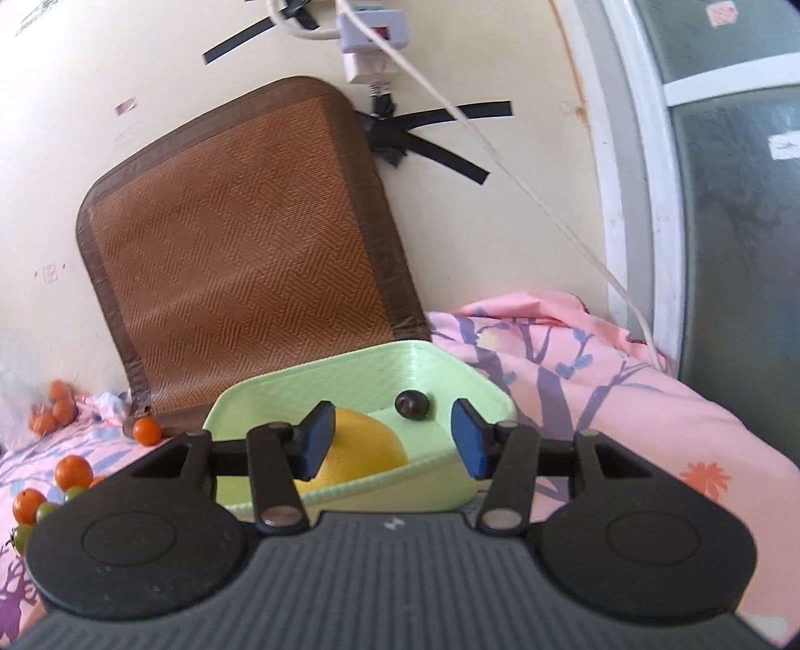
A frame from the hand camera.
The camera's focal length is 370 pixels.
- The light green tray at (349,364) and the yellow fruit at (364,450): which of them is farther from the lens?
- The light green tray.
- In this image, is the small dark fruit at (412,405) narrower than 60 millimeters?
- Yes.
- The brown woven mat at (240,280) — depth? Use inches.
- About 14.5 inches.
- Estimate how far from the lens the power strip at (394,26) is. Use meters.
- About 0.274 meters.
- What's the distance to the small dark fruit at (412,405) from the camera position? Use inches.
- About 10.6 inches.
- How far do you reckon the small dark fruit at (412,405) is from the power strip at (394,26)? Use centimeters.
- About 34.3 centimeters.
